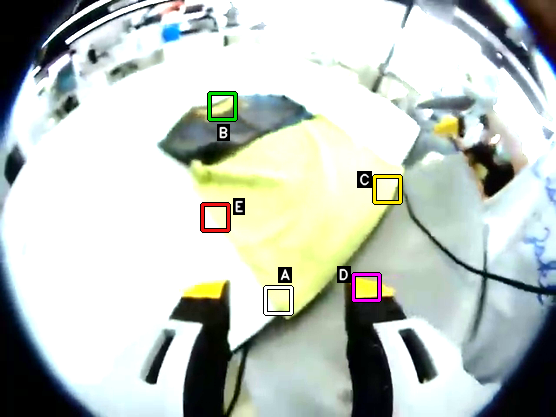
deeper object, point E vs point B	point B
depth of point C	12 inches
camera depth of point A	7 inches
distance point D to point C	11 inches
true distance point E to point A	5 inches
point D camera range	4 inches
